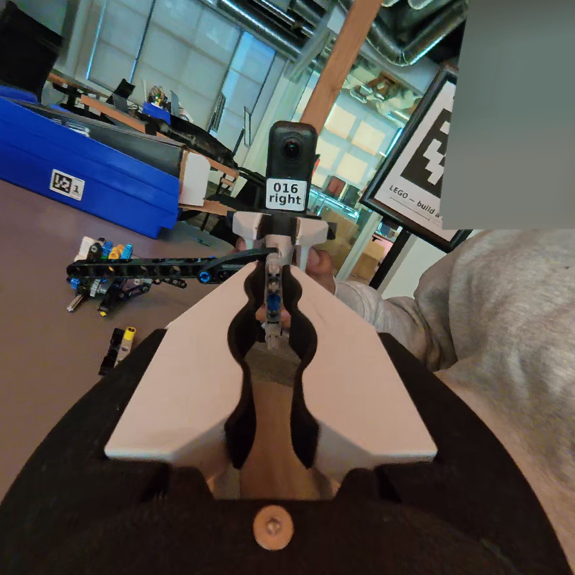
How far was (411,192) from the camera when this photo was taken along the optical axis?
769mm

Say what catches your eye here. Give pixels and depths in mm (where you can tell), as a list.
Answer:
- lego sub-assembly (107, 286)
- long black holed beam (146, 271): 165 mm
- blue bin (50, 155): 447 mm

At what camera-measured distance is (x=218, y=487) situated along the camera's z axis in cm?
19.6

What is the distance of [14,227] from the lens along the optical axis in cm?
35.6

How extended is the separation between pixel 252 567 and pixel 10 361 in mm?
234

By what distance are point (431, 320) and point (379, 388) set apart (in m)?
0.373

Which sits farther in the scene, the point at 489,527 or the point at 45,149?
the point at 45,149

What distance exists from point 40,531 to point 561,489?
23.1 cm

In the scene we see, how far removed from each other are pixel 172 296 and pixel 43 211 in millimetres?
214

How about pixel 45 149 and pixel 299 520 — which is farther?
pixel 45 149

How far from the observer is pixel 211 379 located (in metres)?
0.078

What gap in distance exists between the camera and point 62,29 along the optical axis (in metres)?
4.732

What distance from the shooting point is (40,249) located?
13.45 inches

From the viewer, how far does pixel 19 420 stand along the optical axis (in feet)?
0.578

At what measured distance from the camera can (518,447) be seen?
211mm

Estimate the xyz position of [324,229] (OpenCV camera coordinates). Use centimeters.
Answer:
(2.5, -4.0, 24.1)

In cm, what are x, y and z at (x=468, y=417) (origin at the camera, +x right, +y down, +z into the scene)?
(3.8, 2.8, 7.2)

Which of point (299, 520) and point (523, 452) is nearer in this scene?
point (299, 520)
